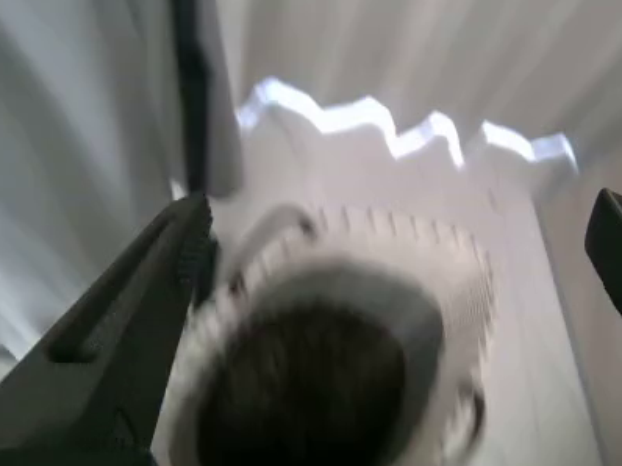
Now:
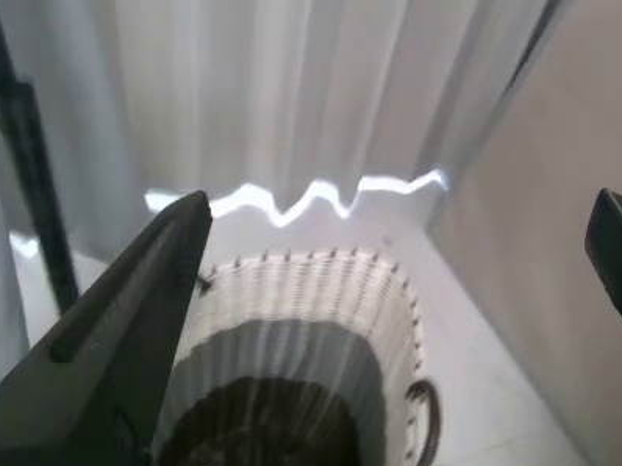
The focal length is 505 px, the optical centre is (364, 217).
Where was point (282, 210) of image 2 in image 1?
[397, 133]
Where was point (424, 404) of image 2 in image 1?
[469, 409]
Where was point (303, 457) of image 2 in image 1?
[353, 377]
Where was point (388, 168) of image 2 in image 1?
[516, 123]
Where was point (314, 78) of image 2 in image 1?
[473, 21]
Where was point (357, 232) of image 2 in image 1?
[468, 184]
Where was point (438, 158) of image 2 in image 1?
[574, 131]
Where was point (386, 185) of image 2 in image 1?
[510, 141]
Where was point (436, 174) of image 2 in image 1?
[566, 144]
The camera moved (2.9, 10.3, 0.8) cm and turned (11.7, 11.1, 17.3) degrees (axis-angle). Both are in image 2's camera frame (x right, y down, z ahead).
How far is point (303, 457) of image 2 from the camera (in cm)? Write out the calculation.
In image 1: (353, 377)
Lens distortion: small
Without the rotation = (353, 377) rotated by (-11.7, -11.1, -17.3) degrees = (320, 513)
Disparity in y = 513 − 457 = 56 px
Pixels from centre = 513 − 217 = 296 px
Depth = (focal length × move down − pixels from centre × move ahead) / disparity = (505 × 10.3 − 296 × 0.8) / 56 = (5201.5 − 236.8) / 56 = 4964.7 / 56 = 88.7 cm
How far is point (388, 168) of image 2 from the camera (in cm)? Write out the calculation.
In image 1: (516, 123)
Lens distortion: small
Without the rotation = (516, 123) rotated by (-11.7, -11.1, -17.3) degrees = (395, 203)
Disparity in y = 203 − 168 = 35 px
Pixels from centre = 203 − 217 = -14 px
Depth = (focal length × move down − pixels from centre × move ahead) / disparity = (505 × 10.3 − (-14) × 0.8) / 35 = (5201.5 − (-11.2)) / 35 = 5212.7 / 35 = 148.9 cm
